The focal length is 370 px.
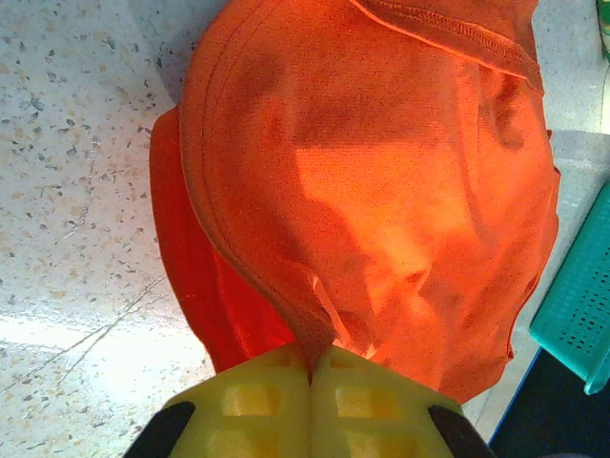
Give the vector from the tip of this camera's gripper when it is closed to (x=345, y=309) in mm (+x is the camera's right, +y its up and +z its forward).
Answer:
(23, -14, 130)

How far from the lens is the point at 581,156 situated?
1.607ft

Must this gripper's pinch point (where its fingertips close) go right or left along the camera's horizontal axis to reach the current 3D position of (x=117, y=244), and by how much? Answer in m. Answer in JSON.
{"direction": "left", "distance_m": 0.079}

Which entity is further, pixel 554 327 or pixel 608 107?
pixel 554 327

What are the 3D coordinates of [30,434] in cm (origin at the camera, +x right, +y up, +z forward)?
(-11.8, -8.8, 15.8)

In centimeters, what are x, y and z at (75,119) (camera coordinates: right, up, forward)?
(-8.1, 3.9, 13.0)

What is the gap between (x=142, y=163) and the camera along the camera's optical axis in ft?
0.490

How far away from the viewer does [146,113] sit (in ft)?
0.471

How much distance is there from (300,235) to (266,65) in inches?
3.20

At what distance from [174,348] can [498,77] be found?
10.45 inches

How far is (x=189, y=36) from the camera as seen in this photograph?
0.472 ft

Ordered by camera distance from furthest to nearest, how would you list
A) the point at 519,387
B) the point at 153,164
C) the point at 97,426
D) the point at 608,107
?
the point at 519,387, the point at 608,107, the point at 97,426, the point at 153,164

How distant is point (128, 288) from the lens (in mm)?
163

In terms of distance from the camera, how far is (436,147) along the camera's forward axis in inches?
8.88

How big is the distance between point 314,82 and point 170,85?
6.7 cm

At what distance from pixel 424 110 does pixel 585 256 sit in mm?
543

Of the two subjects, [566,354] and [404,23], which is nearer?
[404,23]

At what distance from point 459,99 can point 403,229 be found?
0.088m

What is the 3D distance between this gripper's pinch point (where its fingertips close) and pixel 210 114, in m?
0.105

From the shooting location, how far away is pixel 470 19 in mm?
217

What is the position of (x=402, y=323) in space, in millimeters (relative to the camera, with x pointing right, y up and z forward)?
(68, -66, 258)

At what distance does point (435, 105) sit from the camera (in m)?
0.218

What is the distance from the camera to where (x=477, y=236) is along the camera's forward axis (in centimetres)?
27.7

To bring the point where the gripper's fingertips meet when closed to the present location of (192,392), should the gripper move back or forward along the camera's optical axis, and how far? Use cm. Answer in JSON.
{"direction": "back", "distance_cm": 2.6}

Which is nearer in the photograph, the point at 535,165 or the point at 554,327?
the point at 535,165

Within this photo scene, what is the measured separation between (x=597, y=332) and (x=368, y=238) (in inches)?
20.63

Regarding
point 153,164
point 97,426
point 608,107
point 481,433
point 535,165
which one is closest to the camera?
point 153,164
